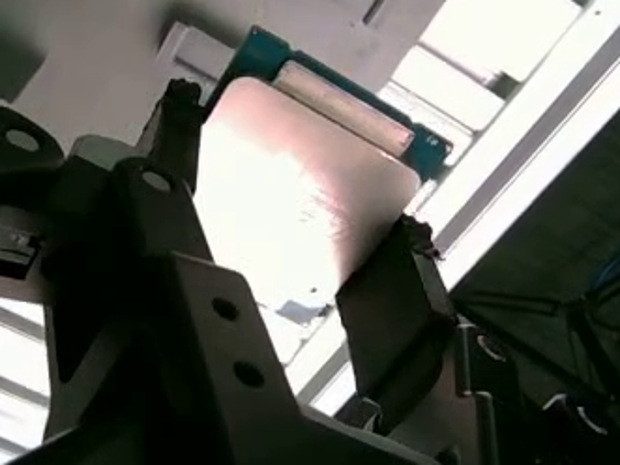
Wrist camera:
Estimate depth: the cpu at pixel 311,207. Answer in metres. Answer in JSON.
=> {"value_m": 0.144}
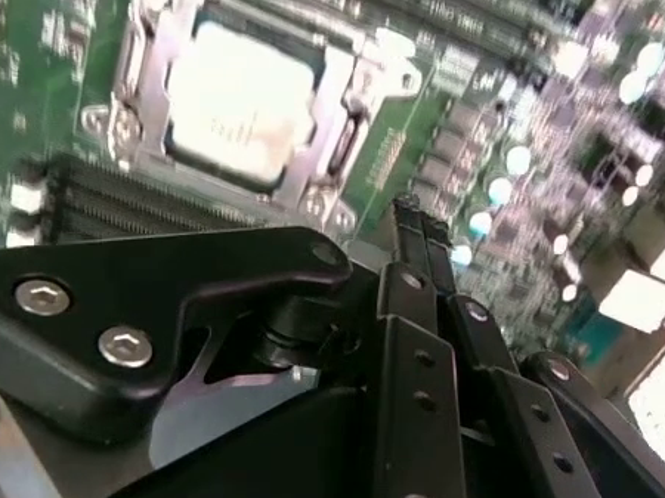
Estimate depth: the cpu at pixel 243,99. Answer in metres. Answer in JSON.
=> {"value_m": 0.195}
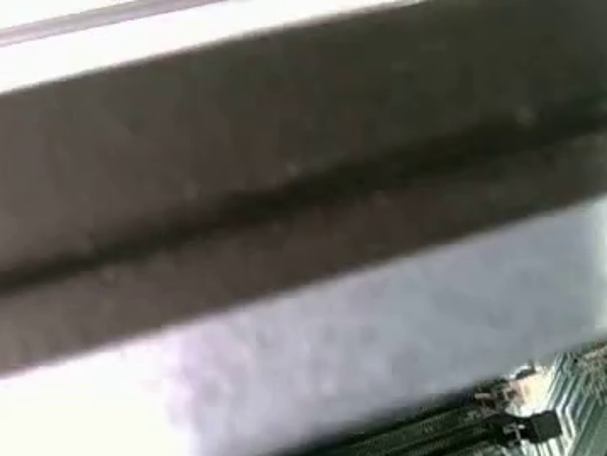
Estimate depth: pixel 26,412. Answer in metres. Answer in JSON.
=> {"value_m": 0.028}
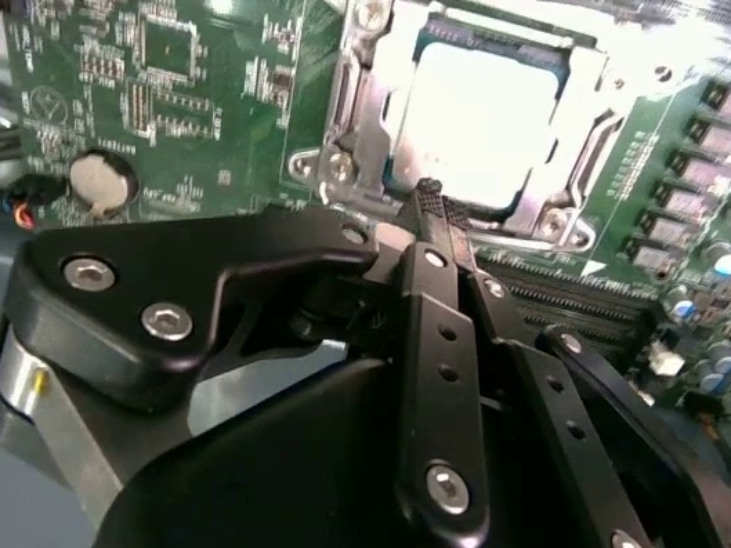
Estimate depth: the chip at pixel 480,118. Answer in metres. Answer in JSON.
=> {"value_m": 0.153}
